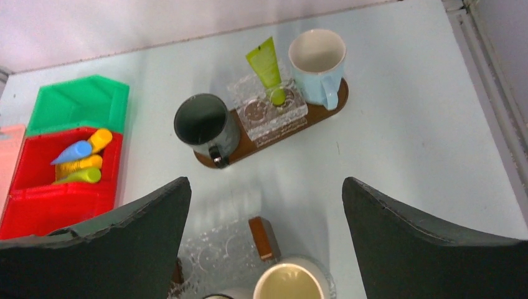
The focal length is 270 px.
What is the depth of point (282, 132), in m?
0.470
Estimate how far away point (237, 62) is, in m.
0.584
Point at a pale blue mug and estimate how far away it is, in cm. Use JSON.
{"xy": [317, 48], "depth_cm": 42.6}
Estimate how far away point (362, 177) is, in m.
0.445
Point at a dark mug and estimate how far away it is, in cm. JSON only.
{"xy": [206, 128], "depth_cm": 49.3}
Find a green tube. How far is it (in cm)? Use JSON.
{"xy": [261, 57], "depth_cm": 37.4}
